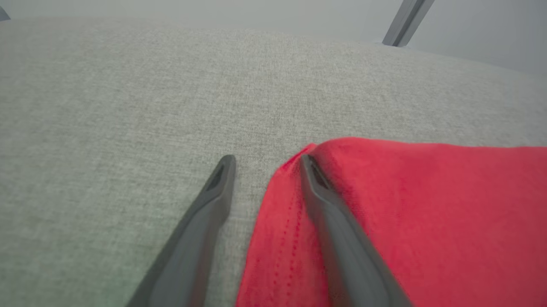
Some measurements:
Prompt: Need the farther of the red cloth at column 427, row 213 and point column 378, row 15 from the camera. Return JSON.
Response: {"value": "point column 378, row 15"}

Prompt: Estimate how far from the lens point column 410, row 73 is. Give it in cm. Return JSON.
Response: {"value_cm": 17.3}

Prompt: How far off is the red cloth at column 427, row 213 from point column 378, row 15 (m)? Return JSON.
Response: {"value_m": 0.492}

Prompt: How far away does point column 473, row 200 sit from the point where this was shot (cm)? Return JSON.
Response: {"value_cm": 9.9}

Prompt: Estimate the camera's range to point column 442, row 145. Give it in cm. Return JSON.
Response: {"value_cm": 12.1}

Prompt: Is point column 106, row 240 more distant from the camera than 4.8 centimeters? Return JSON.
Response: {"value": true}

